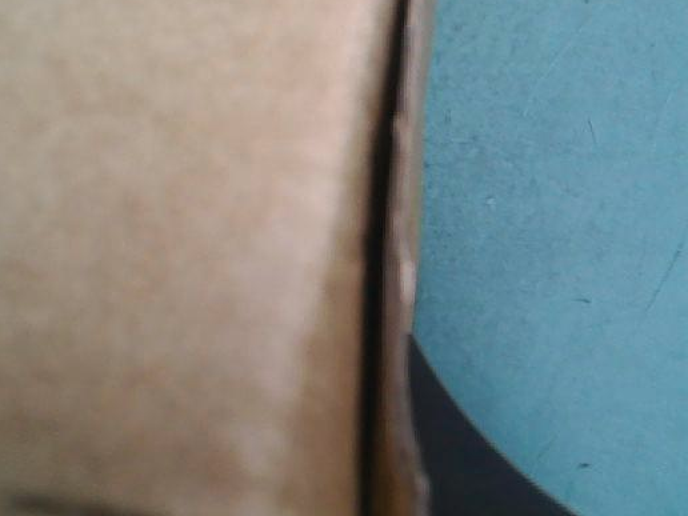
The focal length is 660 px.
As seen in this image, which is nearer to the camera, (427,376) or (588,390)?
(427,376)

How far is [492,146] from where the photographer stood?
24.8 cm

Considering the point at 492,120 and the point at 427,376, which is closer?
the point at 427,376

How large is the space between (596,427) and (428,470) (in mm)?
170

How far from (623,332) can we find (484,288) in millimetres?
49

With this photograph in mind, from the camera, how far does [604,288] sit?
0.771 feet

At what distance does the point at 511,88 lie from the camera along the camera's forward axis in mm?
251

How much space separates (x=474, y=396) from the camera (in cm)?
23.4

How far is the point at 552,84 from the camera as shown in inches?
9.83

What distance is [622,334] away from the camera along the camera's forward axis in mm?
232

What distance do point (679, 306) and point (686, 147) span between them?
5.9 cm

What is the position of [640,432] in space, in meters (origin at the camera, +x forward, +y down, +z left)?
(0.226, 0.058, -0.100)

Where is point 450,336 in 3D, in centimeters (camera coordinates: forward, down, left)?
(23.8, 2.8, -3.8)

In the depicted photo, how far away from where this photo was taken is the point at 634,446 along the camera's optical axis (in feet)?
0.741

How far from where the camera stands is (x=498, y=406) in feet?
0.762

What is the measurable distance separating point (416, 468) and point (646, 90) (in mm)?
215

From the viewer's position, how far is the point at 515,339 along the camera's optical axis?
0.772 ft

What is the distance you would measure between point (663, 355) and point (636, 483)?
1.70 inches

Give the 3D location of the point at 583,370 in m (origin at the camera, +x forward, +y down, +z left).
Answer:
(0.231, 0.039, -0.083)

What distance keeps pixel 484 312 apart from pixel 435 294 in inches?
0.73
